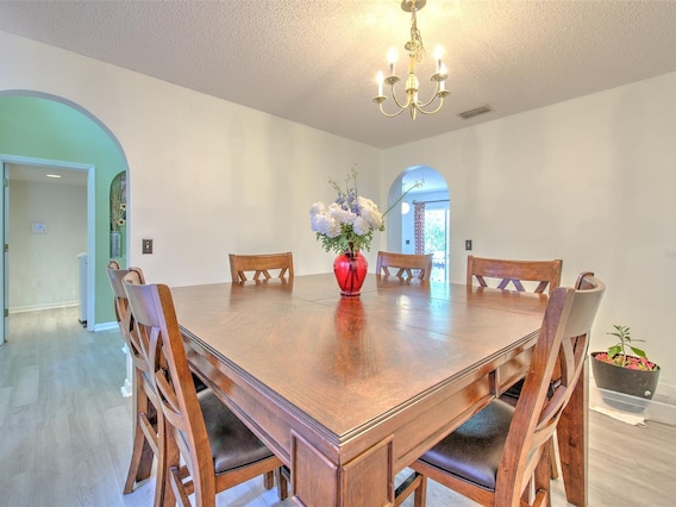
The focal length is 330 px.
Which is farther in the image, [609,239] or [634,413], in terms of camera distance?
[609,239]

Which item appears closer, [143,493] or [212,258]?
[143,493]

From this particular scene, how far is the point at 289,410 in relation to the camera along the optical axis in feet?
1.75

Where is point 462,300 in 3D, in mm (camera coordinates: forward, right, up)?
(1503, 561, -213)

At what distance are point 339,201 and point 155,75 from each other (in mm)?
1836

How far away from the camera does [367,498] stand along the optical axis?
0.49 m

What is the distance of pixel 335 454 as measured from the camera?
17.7 inches

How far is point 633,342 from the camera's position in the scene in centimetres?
250

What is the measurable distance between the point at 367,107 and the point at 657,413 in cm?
295

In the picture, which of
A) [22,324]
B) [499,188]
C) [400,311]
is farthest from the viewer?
[22,324]

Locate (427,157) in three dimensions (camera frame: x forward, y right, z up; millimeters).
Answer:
(3732, 1008, 1084)

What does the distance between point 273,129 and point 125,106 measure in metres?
1.22

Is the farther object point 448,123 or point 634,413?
point 448,123

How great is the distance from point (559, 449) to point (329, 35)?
2.33m

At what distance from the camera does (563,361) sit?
0.83 m

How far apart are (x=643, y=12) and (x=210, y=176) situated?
2.83 metres

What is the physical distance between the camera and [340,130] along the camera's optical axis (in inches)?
136

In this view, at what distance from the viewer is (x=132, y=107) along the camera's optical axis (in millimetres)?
2239

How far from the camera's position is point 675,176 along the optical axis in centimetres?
237

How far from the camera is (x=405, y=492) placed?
41.9 inches

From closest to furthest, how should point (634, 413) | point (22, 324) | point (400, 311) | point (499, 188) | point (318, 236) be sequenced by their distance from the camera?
point (400, 311)
point (318, 236)
point (634, 413)
point (499, 188)
point (22, 324)

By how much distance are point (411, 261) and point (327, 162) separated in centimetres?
183

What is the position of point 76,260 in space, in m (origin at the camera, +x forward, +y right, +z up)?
(5.32, -4.39, -0.11)
